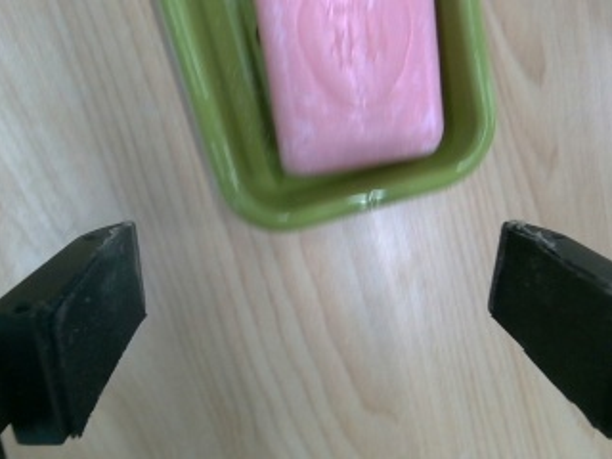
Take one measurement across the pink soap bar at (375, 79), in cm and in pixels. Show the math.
True size ~ 4.8 cm
Endpoints: (270, 88), (438, 74)
Size in the image = sqrt((438 - 270)**2 + (88 - 74)**2) = 169 px
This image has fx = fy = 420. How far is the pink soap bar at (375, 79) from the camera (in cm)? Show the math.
Depth = focal length * true size / size in the image = 420 * 4.8 / 169 = 11.9 cm
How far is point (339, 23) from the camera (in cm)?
11.2
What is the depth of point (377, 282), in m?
0.177
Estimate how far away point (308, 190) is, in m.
0.134
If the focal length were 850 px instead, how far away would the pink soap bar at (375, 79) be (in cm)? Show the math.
Depth = focal length * true size / size in the image = 850 * 4.8 / 169 = 24.1 cm
